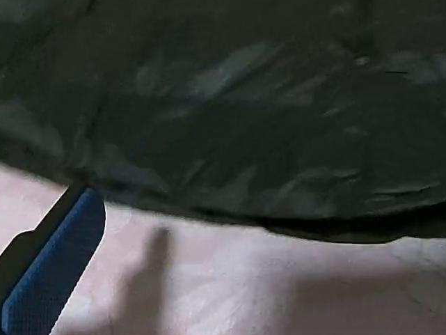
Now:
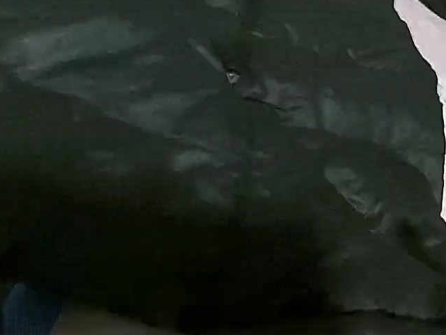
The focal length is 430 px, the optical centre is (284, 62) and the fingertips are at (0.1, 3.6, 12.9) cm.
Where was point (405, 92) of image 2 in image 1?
out of view
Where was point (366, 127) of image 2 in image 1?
out of view
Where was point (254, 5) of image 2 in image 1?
[368, 2]
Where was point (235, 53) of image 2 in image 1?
[360, 42]
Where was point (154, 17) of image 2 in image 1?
[285, 35]
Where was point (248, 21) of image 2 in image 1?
[365, 16]
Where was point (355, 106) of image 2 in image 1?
out of view
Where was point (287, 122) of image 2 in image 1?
[410, 82]
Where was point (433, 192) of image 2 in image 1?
out of view
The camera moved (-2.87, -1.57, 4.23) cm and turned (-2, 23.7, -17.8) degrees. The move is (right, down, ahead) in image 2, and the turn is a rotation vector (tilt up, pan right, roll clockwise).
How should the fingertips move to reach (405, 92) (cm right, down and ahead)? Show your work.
In image 1: out of view, so can't triangulate
Depth by eye ≈ 20.2 cm
Right of the camera = (x - centre x) * depth / focal length = (405 - 284) * 20.2 / 430 = 5.7 cm
Down from the camera = (y - centre y) * depth / focal length = (92 - 62) * 20.2 / 430 = 1.4 cm
Offset = (right, down, depth) - fingertips = (5.7, 1.4, 20.2) - (0.1, 3.6, 12.9) = (5.6, -2.2, 7.3) cm
If I closed now, would that point be between the fingertips? no
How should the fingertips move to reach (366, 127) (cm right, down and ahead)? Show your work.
In image 1: out of view, so can't triangulate
Depth by eye ≈ 17.2 cm
Right of the camera = (x - centre x) * depth / focal length = (366 - 284) * 17.2 / 430 = 3.3 cm
Down from the camera = (y - centre y) * depth / focal length = (127 - 62) * 17.2 / 430 = 2.6 cm
Offset = (right, down, depth) - fingertips = (3.3, 2.6, 17.2) - (0.1, 3.6, 12.9) = (3.2, -1.0, 4.3) cm
If I closed now, would that point be between the fingertips? no
